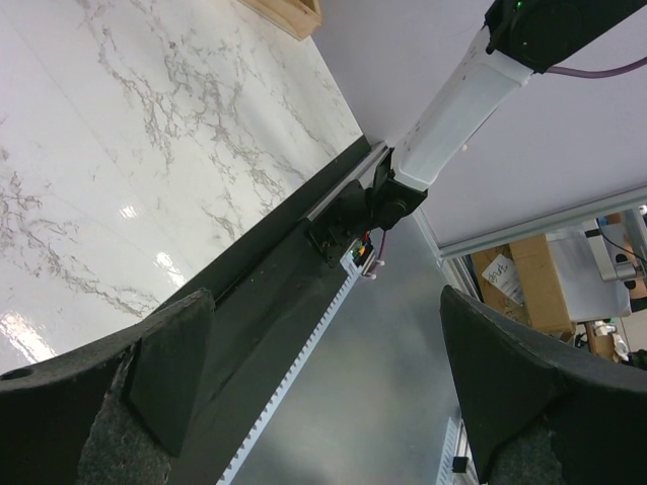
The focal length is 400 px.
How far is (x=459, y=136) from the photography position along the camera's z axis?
1.481ft

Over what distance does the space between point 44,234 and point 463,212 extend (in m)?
0.777

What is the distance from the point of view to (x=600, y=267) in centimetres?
90.2

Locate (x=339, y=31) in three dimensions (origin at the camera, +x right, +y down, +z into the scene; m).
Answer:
(0.031, -0.420, 0.787)

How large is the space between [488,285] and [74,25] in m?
0.981

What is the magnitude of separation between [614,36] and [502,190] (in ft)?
1.016

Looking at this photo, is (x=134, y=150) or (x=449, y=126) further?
(x=449, y=126)

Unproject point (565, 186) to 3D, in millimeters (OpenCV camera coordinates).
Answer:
(474, -110, 766)

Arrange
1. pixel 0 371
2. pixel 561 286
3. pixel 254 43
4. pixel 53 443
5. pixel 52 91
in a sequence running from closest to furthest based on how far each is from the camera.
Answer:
pixel 53 443 → pixel 0 371 → pixel 52 91 → pixel 254 43 → pixel 561 286

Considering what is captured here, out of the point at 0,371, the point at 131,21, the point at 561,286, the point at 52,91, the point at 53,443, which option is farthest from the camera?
the point at 561,286

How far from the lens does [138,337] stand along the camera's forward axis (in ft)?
0.312

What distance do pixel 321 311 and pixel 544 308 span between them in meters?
0.661

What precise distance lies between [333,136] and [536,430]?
2.197ft

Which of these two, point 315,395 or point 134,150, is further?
point 315,395

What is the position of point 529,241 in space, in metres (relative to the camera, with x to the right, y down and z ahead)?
(0.496, -0.003, 0.944)

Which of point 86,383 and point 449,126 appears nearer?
point 86,383

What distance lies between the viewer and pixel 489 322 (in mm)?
103

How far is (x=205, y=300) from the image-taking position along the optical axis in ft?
0.458

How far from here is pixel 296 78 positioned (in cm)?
66.6

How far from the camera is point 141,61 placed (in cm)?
42.8

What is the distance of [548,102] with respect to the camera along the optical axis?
707 mm

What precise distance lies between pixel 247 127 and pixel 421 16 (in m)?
0.424

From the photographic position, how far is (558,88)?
69.0cm
